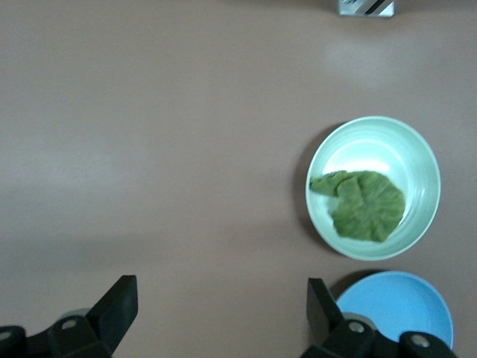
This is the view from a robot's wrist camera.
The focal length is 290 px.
Input: Should the end effector go left or right so it's aligned with the lettuce located at (366,206)?
Output: Right
Input: In the gripper's own coordinates, how far up or down is the lettuce located at (366,206) from its approach axis?
Output: Up: 0.3 inches
Input: Would the hand remain short of the lettuce located at (366,206) following a 20 inches forward move along its axis? Write 1 for yes and 0 for no.
Output: 0
